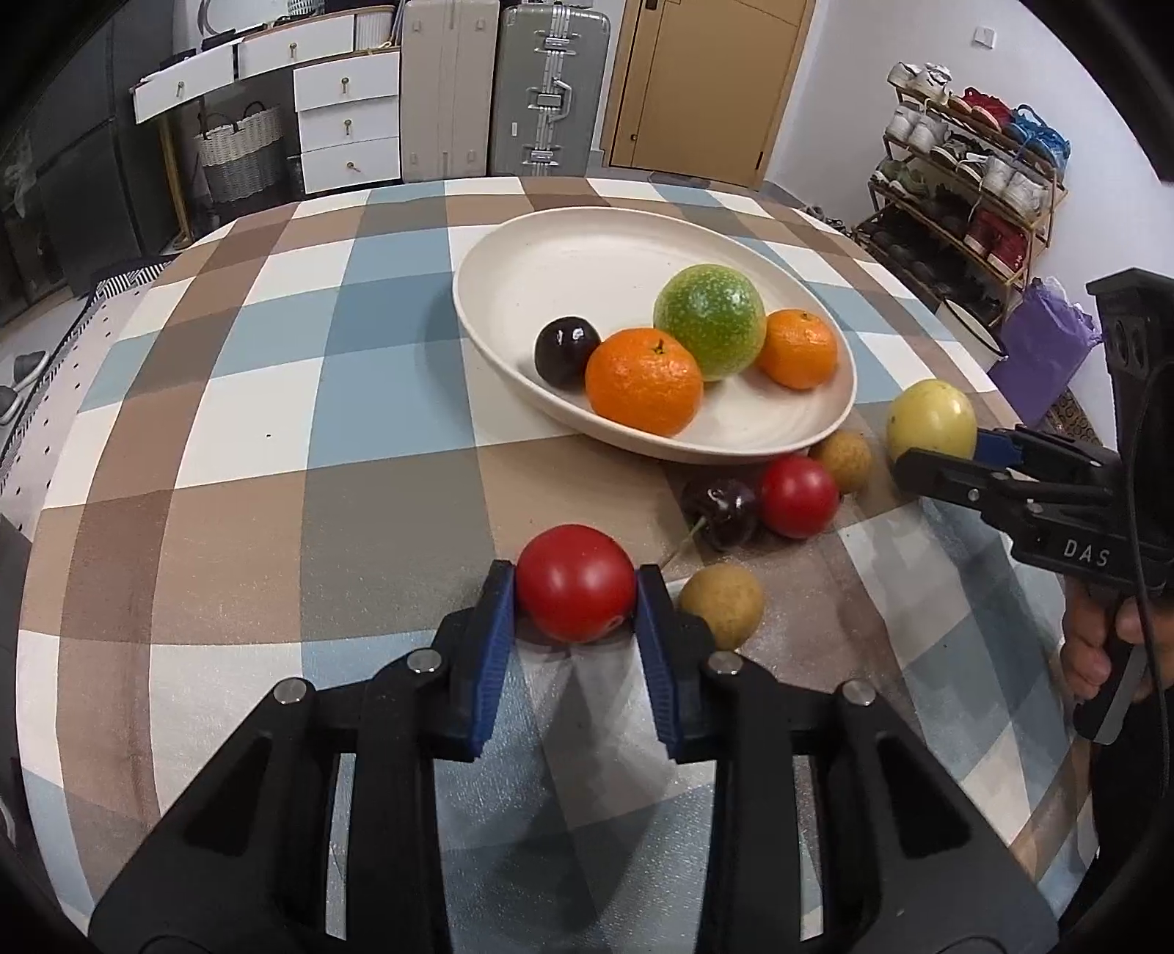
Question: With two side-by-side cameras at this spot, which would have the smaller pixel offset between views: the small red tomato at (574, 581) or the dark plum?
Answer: the dark plum

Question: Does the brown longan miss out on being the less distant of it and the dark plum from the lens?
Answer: no

